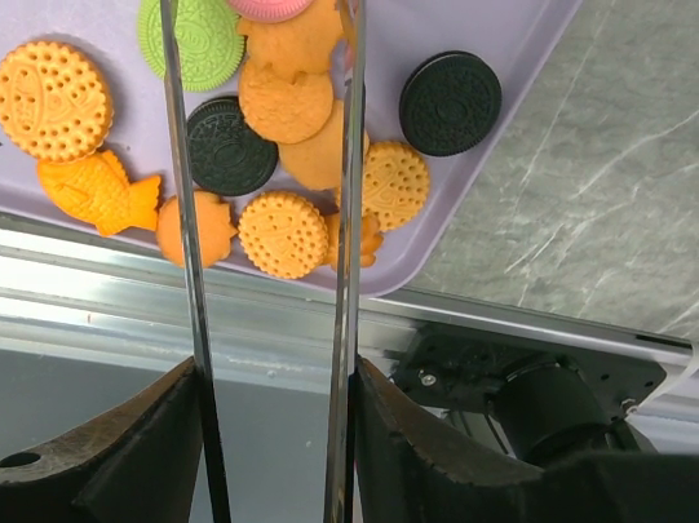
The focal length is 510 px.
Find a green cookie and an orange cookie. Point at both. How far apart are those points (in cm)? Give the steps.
Green cookie: at (212, 48), depth ≈ 21.1 cm
Orange cookie: at (283, 235), depth ≈ 25.6 cm
Offset in the image plane ≈ 7.8 cm
Depth offset = 25.6 - 21.1 = 4.5 cm
Distance = sqrt(offset in the image plane^2 + depth offset^2) = sqrt(7.8^2 + 4.5^2) = 9.0 cm
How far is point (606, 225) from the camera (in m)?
0.30
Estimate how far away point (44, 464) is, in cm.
7.3
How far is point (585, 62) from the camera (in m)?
0.24
